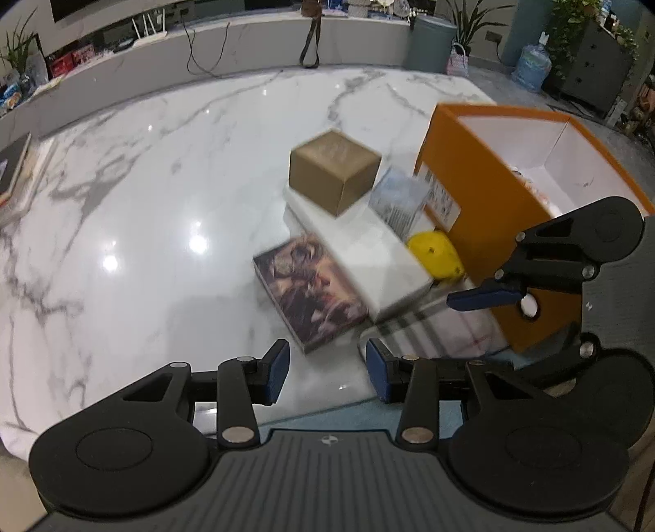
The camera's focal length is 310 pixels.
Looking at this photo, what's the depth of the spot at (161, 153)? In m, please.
approx. 0.356 metres
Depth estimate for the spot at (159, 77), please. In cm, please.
approx. 124.2 centimetres
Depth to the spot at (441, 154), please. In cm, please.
approx. 25.8 centimetres
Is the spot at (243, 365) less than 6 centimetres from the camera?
no
